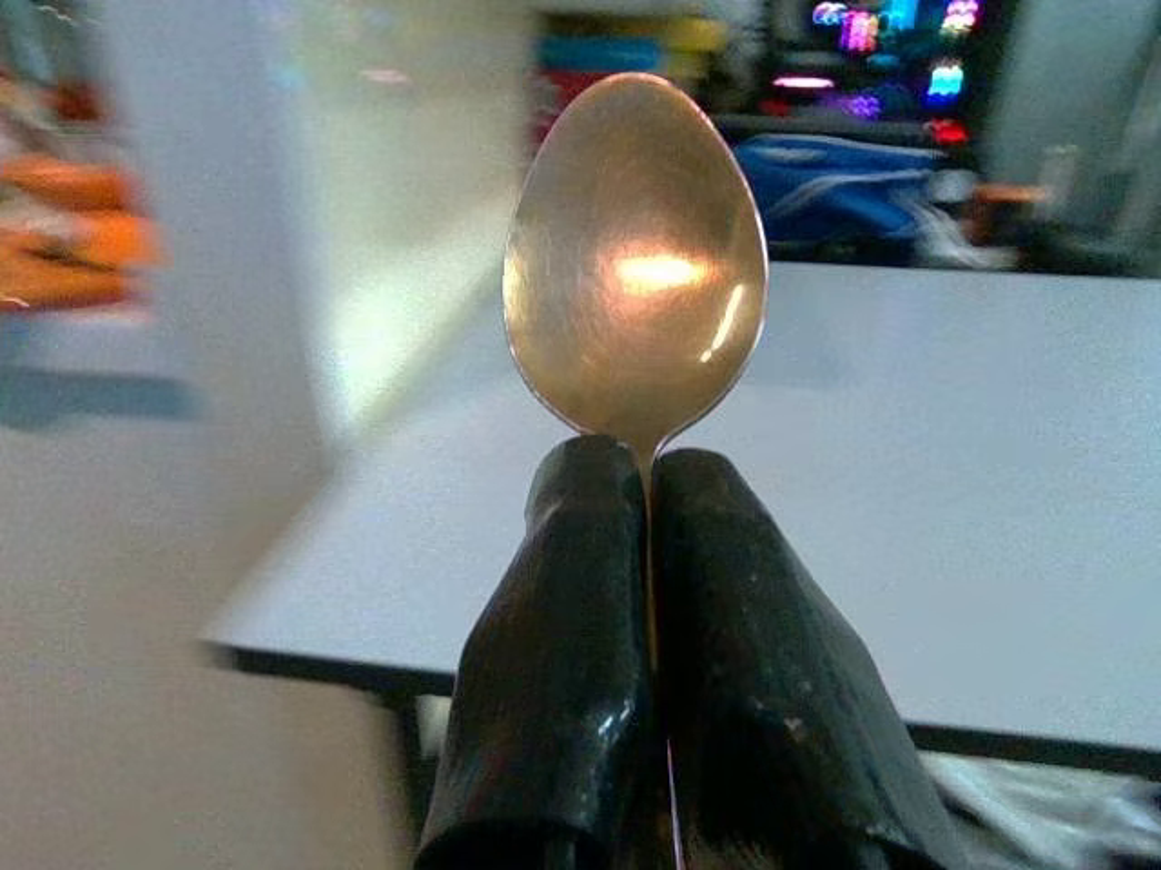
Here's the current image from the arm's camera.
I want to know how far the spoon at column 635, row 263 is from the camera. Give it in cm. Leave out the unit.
11.7

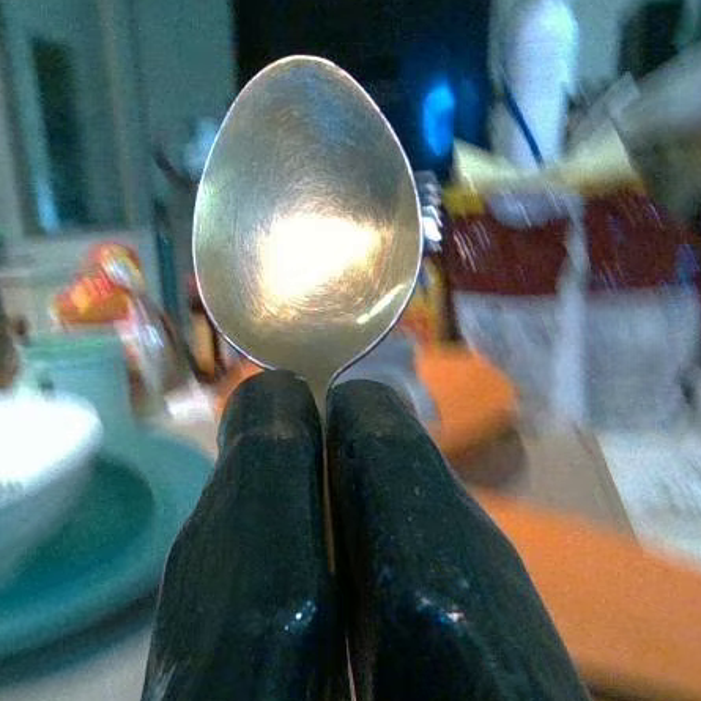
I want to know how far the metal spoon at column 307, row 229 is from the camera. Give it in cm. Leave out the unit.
12.2

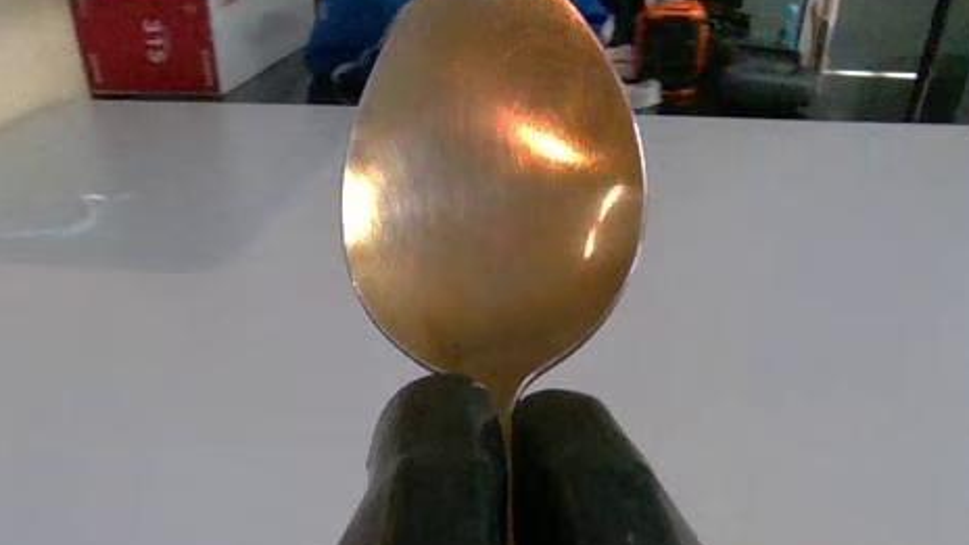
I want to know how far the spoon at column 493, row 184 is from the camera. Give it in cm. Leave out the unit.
11.6

